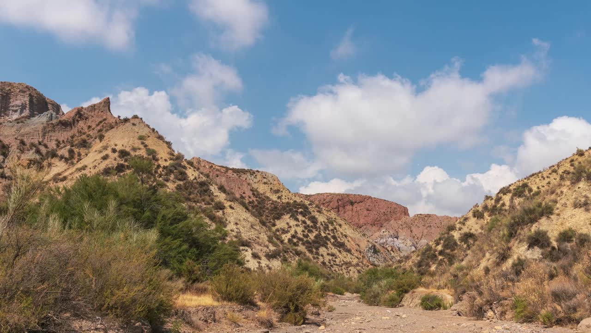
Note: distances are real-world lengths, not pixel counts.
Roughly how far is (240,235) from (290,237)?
742 inches

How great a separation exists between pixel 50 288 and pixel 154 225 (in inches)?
494

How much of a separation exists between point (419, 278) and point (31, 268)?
2723cm

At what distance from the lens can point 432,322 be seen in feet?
47.4

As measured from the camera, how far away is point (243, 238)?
39094 millimetres

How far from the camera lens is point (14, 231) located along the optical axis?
23.0 ft

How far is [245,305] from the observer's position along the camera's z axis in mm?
14891

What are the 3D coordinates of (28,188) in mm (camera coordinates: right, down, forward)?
(-5491, 452, 7410)

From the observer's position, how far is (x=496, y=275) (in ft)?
58.2

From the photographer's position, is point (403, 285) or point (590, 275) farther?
point (403, 285)

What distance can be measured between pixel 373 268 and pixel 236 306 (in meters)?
29.2

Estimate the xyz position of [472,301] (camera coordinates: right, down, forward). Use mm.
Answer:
(7585, 5785, 15414)

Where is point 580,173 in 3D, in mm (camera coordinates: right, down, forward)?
(17878, 420, 22562)

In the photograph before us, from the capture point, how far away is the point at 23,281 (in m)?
6.48

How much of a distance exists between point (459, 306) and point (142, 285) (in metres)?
14.9

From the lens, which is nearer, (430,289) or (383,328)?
(383,328)

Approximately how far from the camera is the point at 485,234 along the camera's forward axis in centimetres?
2681

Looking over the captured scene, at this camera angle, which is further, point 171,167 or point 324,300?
point 171,167

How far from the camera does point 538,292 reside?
12.5m

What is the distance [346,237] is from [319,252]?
11635 millimetres

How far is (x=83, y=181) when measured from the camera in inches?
765

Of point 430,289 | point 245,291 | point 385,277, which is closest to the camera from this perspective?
point 245,291

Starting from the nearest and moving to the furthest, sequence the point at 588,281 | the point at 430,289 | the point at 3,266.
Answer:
1. the point at 3,266
2. the point at 588,281
3. the point at 430,289
